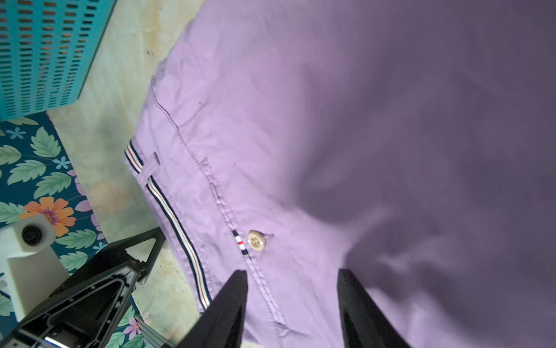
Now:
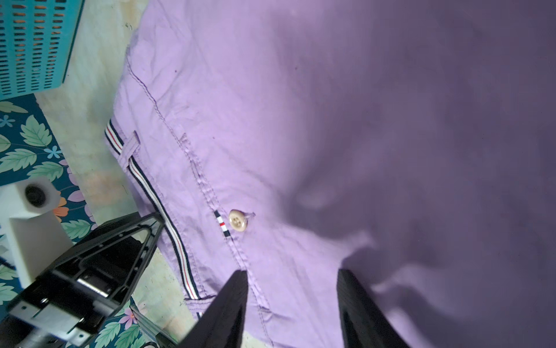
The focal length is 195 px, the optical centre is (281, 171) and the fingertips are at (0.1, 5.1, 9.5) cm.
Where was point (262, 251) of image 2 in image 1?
[279, 270]
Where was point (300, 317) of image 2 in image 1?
[317, 334]
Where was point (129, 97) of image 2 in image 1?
[151, 123]
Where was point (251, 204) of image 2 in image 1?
[270, 226]
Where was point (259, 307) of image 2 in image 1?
[276, 323]
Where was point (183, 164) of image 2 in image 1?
[203, 185]
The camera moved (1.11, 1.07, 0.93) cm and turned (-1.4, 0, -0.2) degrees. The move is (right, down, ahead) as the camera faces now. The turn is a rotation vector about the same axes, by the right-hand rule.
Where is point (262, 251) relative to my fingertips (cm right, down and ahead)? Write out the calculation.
Match in image 1: (279, 270)
Lens distortion: small
Corrected for the turn = (279, 270) rotated by (1.4, 0, 0.2) degrees = (279, 264)
Parallax in x = 279 - 262 = 17 px
Pixels from centre = 279 - 281 = -2 px
Depth = (focal length × move right - pixels from centre × move ahead) / parallax = (195 × 1.11 - (-2) × 0.93) / 17 = (216.45 - (-1.86)) / 17 = 218.31 / 17 = 12.8 cm
Right of the camera ≈ -1.3 cm
Down from the camera ≈ 4.9 cm
Offset = (right, down, depth) - fingertips = (-1.3, 4.9, 12.8) - (0.1, 5.1, 9.5) = (-1.4, -0.2, 3.3) cm
Would the fingertips close on that exact spot? no
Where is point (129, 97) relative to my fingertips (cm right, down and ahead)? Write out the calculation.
Match in image 1: (151, 123)
Lens distortion: small
Corrected for the turn = (151, 123) rotated by (1.4, 0, 0.2) degrees = (150, 117)
Parallax in x = 150 - 129 = 21 px
Pixels from centre = 150 - 281 = -131 px
Depth = (focal length × move right - pixels from centre × move ahead) / parallax = (195 × 1.11 - (-131) × 0.93) / 21 = (216.45 - (-121.83)) / 21 = 338.28 / 21 = 16.1 cm
Right of the camera ≈ -12.6 cm
Down from the camera ≈ -5.8 cm
Offset = (right, down, depth) - fingertips = (-12.6, -5.8, 16.1) - (0.1, 5.1, 9.5) = (-12.7, -10.9, 6.6) cm
Would the fingertips close on that exact spot? no
